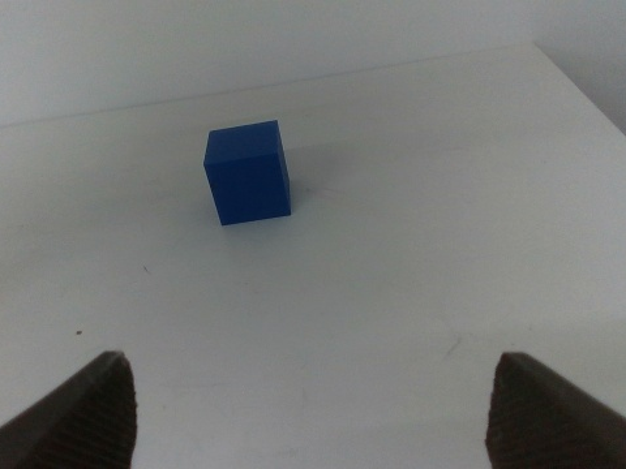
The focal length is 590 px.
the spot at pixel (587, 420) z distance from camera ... 8.9 centimeters.
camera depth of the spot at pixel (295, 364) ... 30.5 centimeters.
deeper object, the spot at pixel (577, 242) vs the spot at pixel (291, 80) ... The spot at pixel (291, 80).
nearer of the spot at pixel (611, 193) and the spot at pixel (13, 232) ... The spot at pixel (611, 193).
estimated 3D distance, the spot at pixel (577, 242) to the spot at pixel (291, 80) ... 37.2 centimeters.
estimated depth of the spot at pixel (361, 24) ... 59.9 centimeters.
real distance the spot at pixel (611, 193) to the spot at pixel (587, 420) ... 33.5 centimeters.
